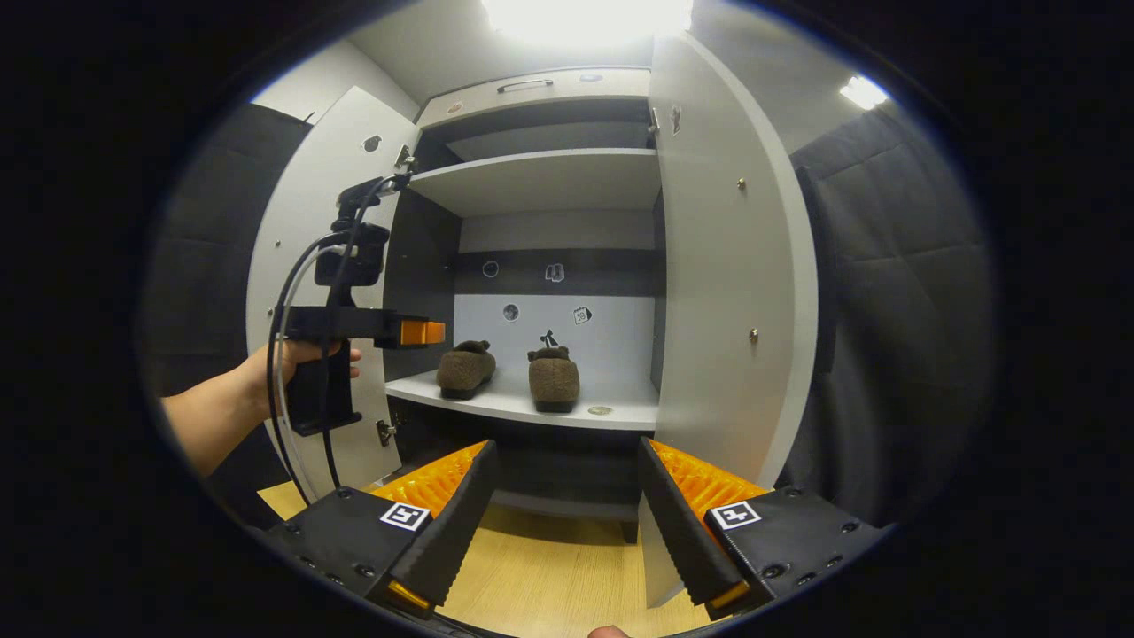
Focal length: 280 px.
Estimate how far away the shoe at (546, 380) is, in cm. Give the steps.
Actual size ≈ 7.2 cm
Edge pixels: (529, 382), (578, 377)
Apparent size = √((578 - 529)² + (382 - 377)²) = 49 px
Distance = focal length · actual size / apparent size = 280 · 7.2 / 49 = 41.1 cm
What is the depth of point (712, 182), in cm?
17.3
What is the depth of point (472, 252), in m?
0.680
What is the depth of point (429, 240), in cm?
55.8
